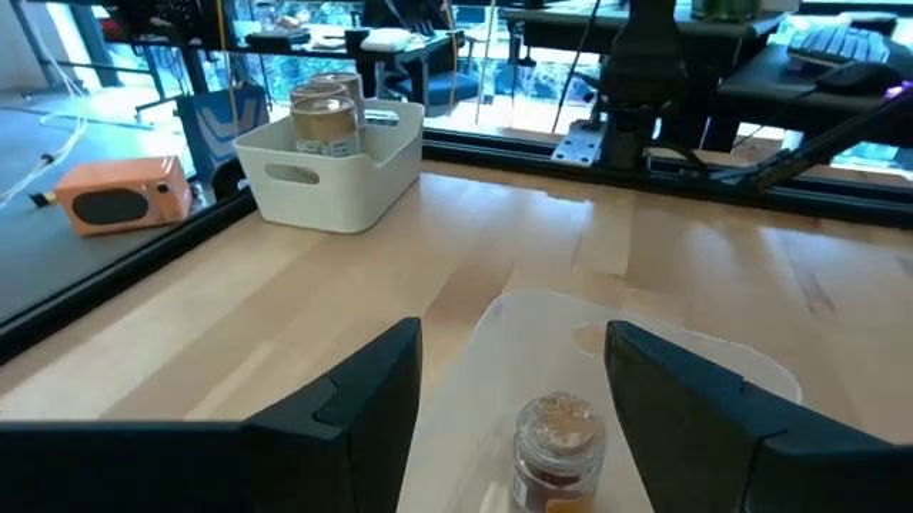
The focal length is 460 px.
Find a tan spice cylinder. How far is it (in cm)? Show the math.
Pixel: (324, 118)
Opposite edges: (295, 129), (357, 125)
Apparent size = sqrt((357 - 295)^2 + (129 - 125)^2) = 62 px
Actual size ≈ 5.8 cm
Distance = focal length * actual size / apparent size = 460 * 5.8 / 62 = 43.0 cm
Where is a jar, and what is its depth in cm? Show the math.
Pixel: (559, 439)
Opposite edges: (514, 451), (604, 454)
Apparent size = sqrt((604 - 514)^2 + (454 - 451)^2) = 90 px
Actual size ≈ 3.8 cm
Distance = focal length * actual size / apparent size = 460 * 3.8 / 90 = 19.4 cm
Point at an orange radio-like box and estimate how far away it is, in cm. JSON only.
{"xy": [119, 194], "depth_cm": 213.7}
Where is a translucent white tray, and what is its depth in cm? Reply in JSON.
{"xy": [461, 432], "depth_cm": 26.6}
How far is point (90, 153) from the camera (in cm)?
306.5
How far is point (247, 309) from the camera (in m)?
0.357
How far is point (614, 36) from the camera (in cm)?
82.0
